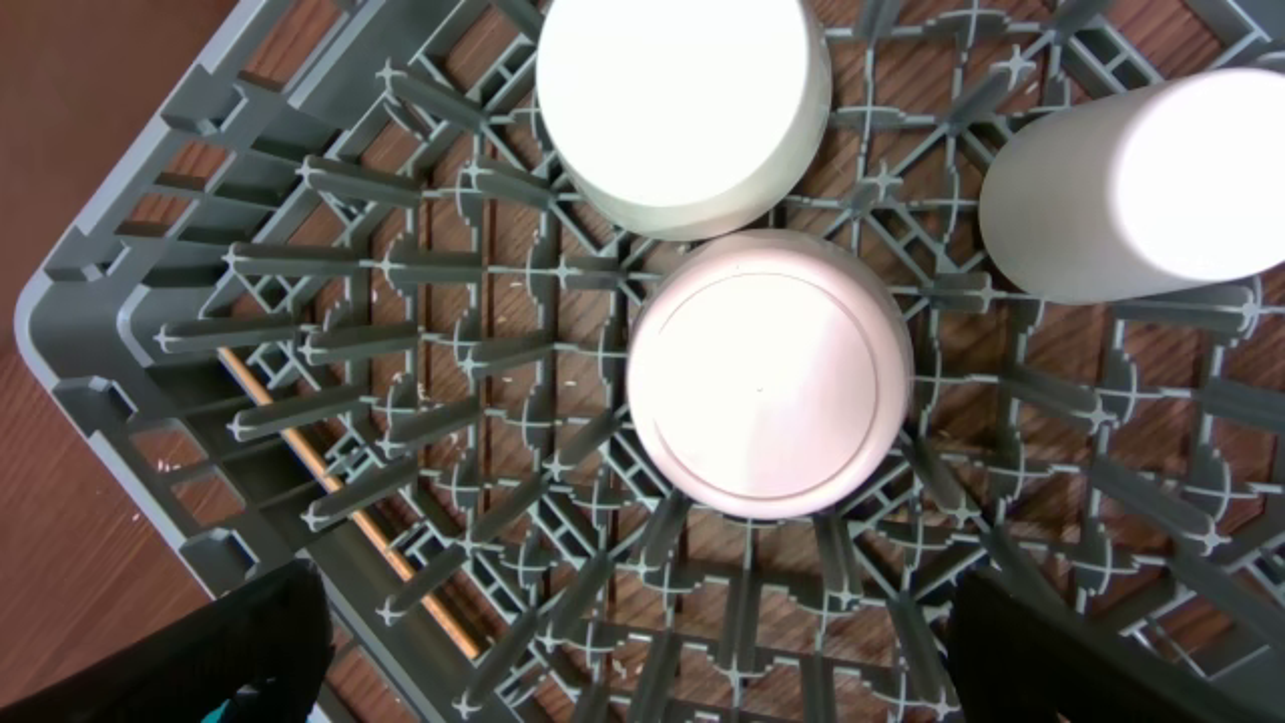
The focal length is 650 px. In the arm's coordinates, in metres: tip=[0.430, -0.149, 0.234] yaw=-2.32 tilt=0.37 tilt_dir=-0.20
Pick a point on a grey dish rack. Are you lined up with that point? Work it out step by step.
Grey dish rack: pixel (448, 390)
Where the gripper would land: (717, 409)
Offset right in the image ~ -0.155 m
Offset up in the image ~ -0.014 m, after correcting for the viewing angle (in raw pixels, the point is above the landing spot)
Image right, in the arm's axes = (cos(yaw), sin(yaw)) = (cos(-2.32), sin(-2.32)) = (-0.681, -0.732)
Image up, in the arm's axes = (-sin(yaw), cos(yaw)) = (0.732, -0.681)
Move = offset right * image right + offset up * image up = -0.155 * (-0.681, -0.732) + (-0.014) * (0.732, -0.681) = (0.095, 0.123) m
Goal = tip + move = (0.430, -0.149) + (0.095, 0.123) = (0.525, -0.026) m
Length of the move = sqrt(0.095**2 + 0.123**2) = 0.155 m
Lined up (within 0.02 m)? 0.155 >= 0.02, so no
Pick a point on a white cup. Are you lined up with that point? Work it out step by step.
White cup: pixel (1135, 183)
Where the gripper would land: (717, 409)
Offset right in the image ~ 0.117 m
Offset up in the image ~ 0.074 m
Image right, in the arm's axes = (cos(yaw), sin(yaw)) = (cos(-2.32), sin(-2.32)) = (-0.681, -0.732)
Image up, in the arm's axes = (-sin(yaw), cos(yaw)) = (0.732, -0.681)
Move = offset right * image right + offset up * image up = 0.117 * (-0.681, -0.732) + 0.074 * (0.732, -0.681) = (-0.026, -0.136) m
Goal = tip + move = (0.430, -0.149) + (-0.026, -0.136) = (0.404, -0.285) m
Length of the move = sqrt((-0.026)**2 + (-0.136)**2) = 0.138 m
Lined up (within 0.02 m)? 0.138 >= 0.02, so no
